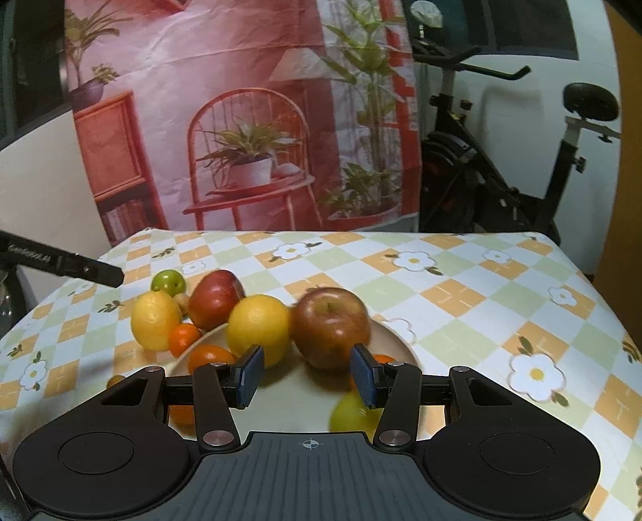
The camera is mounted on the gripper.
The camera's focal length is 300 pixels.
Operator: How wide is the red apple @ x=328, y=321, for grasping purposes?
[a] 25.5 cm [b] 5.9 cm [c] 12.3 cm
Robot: b
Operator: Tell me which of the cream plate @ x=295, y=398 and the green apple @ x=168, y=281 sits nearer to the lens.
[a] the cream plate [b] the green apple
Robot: a
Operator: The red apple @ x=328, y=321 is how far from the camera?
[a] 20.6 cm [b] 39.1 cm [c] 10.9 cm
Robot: a
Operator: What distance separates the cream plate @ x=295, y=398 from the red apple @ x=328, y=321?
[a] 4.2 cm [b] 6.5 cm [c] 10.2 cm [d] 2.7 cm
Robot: b
